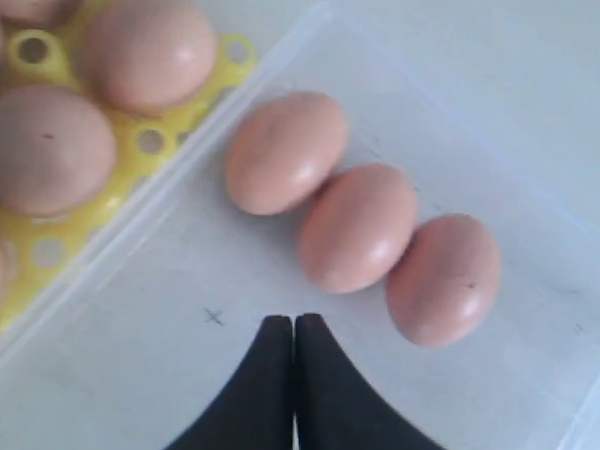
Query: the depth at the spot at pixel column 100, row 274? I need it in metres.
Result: The depth is 0.210 metres.
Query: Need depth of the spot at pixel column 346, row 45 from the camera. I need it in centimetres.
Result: 25.1 centimetres from the camera.
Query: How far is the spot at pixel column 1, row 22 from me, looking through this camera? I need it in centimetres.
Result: 16.3 centimetres.
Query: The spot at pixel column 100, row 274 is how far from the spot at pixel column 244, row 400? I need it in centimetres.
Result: The distance is about 14.8 centimetres.
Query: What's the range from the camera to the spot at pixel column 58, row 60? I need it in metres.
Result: Roughly 0.167 metres.
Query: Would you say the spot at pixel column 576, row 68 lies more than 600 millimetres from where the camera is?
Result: No
